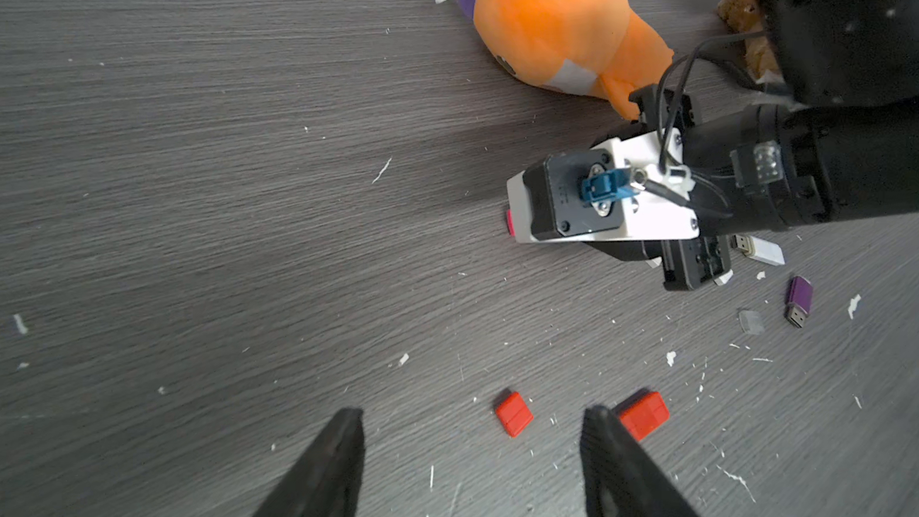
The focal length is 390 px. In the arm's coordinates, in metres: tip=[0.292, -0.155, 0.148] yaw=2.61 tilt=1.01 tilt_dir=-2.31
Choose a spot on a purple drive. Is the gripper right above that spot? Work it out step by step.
Purple drive: pixel (801, 288)
Going straight down, the gripper lands at: (388, 440)
Error right in the picture: about 0.352 m
Error up in the picture: about 0.111 m
Picture right, in the arm's axes = (cos(yaw), sin(yaw)) = (cos(2.61), sin(2.61)) = (-0.862, 0.507)
Picture up, in the arm's axes = (-sin(yaw), cos(yaw)) = (-0.507, -0.862)
Move = error right * picture right + error up * picture up = 0.352 * (-0.862, 0.507) + 0.111 * (-0.507, -0.862) = (-0.360, 0.083) m
New position = tip + move = (0.292, -0.155) + (-0.360, 0.083) = (-0.068, -0.072) m
Length of the move = sqrt((-0.360)^2 + 0.083^2) = 0.369 m
Lined up (within 0.02 m)? 0.369 >= 0.02, so no
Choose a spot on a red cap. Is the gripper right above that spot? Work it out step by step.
Red cap: pixel (649, 412)
Going straight down, the gripper lands at: (388, 440)
Error right in the picture: about 0.163 m
Error up in the picture: about 0.015 m
Picture right, in the arm's axes = (cos(yaw), sin(yaw)) = (cos(2.61), sin(2.61)) = (-0.862, 0.507)
Picture up, in the arm's axes = (-sin(yaw), cos(yaw)) = (-0.507, -0.862)
Move = error right * picture right + error up * picture up = 0.163 * (-0.862, 0.507) + 0.015 * (-0.507, -0.862) = (-0.148, 0.070) m
New position = tip + move = (0.292, -0.155) + (-0.148, 0.070) = (0.144, -0.085) m
Length of the move = sqrt((-0.148)^2 + 0.070^2) = 0.164 m
Lined up (within 0.02 m)? 0.164 >= 0.02, so no
